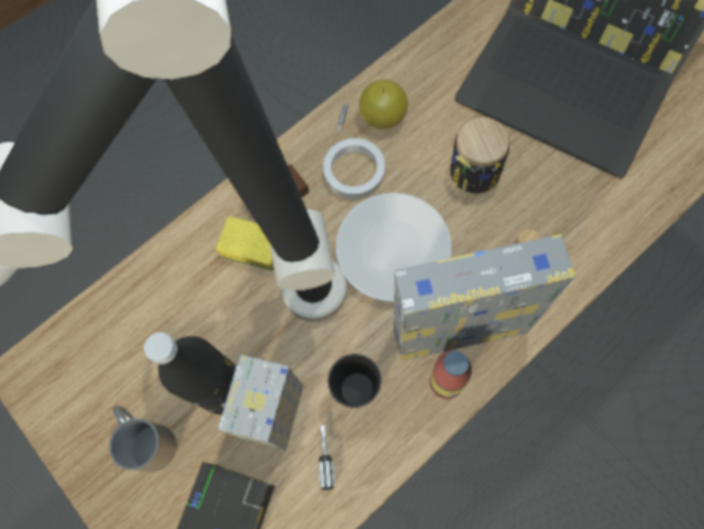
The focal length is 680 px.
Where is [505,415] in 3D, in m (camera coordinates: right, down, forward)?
(0.421, 0.412, 1.858)

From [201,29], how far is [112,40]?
5.1 centimetres

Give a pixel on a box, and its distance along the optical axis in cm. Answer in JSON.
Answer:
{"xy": [224, 512], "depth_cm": 89.8}

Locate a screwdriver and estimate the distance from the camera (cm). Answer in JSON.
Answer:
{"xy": [325, 465], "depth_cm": 95.0}

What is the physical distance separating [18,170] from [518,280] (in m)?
0.506

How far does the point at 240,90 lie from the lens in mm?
499

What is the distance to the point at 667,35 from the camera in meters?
1.088

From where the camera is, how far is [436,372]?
88.9cm

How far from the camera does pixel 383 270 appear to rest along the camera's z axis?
105.4cm

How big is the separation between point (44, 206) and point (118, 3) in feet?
0.742

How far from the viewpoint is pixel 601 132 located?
3.615 feet

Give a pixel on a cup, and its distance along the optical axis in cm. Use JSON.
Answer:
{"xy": [355, 380], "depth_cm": 100.1}

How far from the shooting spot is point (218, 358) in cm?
83.7

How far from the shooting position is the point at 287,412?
919 mm

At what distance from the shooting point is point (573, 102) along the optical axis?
1.121m

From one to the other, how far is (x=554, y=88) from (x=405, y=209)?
33.5 centimetres

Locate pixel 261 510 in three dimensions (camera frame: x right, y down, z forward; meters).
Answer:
(-0.120, 0.327, 0.908)
